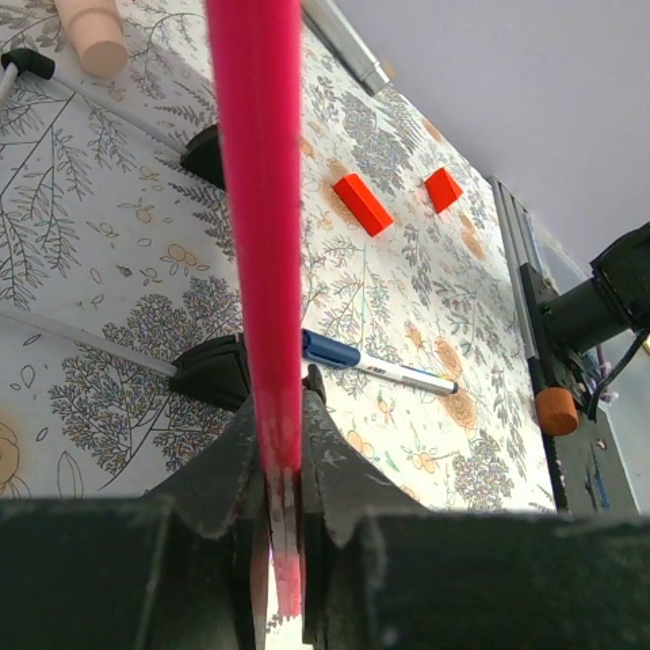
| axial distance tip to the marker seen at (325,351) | 11.0 cm |
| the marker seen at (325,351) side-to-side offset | 2.0 cm right |
